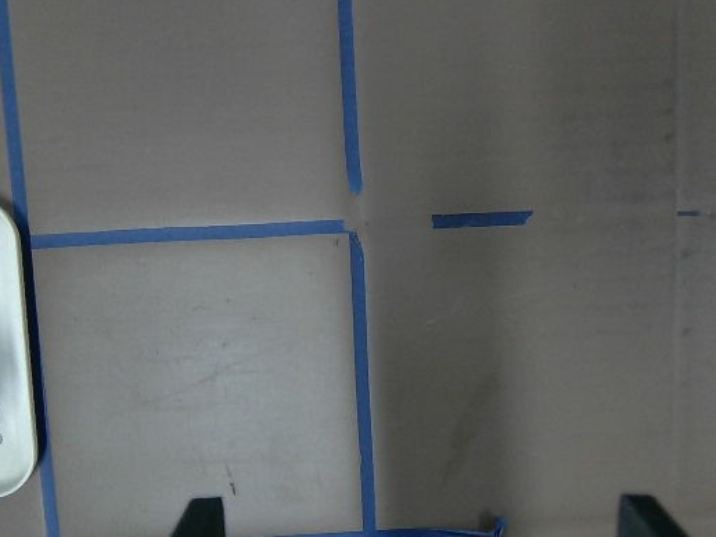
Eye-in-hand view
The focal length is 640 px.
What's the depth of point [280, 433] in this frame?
0.484 m.
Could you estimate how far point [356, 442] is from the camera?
0.485 m.
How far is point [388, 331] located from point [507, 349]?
0.090 m.
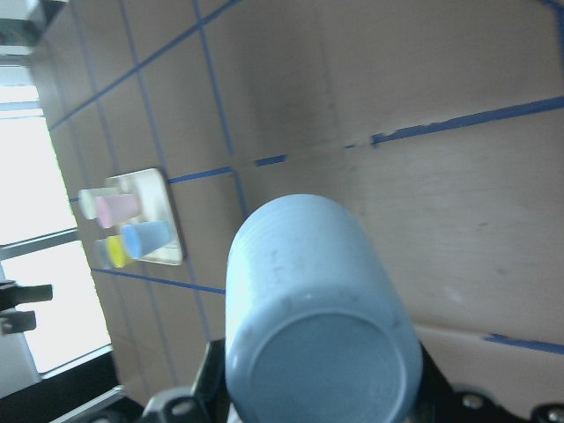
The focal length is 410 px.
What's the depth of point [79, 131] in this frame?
1.147 m.
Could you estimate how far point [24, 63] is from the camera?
1.297 m.
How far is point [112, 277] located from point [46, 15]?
0.766 m.
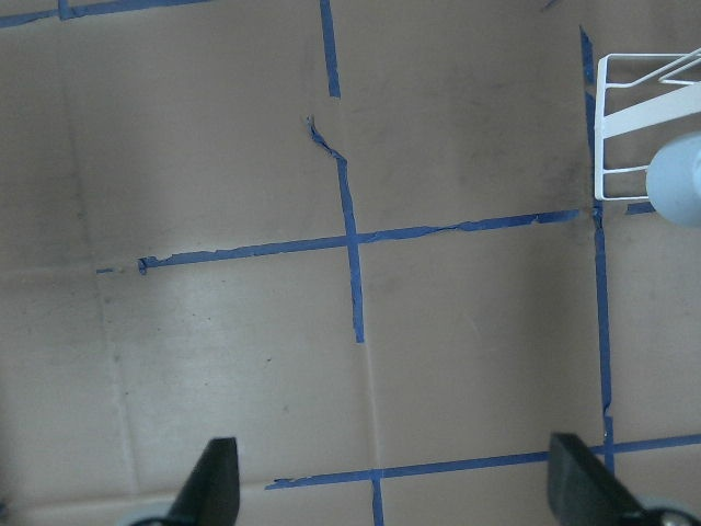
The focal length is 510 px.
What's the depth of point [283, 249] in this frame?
0.488 m.
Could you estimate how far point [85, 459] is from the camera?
0.511 m.
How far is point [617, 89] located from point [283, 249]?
0.348 m.
